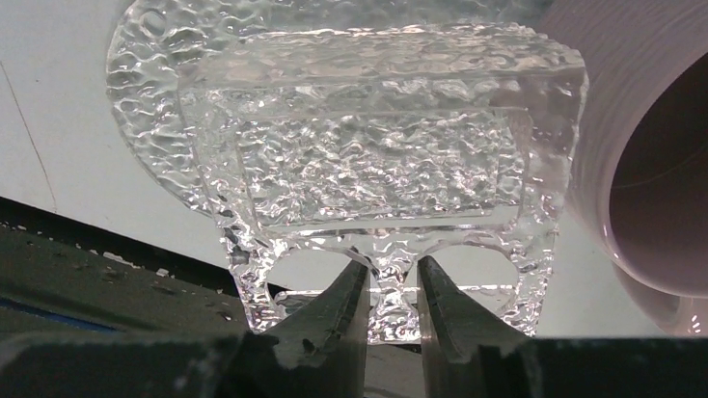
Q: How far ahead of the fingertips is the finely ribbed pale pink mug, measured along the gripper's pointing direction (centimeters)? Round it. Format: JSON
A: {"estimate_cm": 3}
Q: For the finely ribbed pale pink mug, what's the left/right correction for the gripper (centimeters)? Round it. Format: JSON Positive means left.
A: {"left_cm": -12}
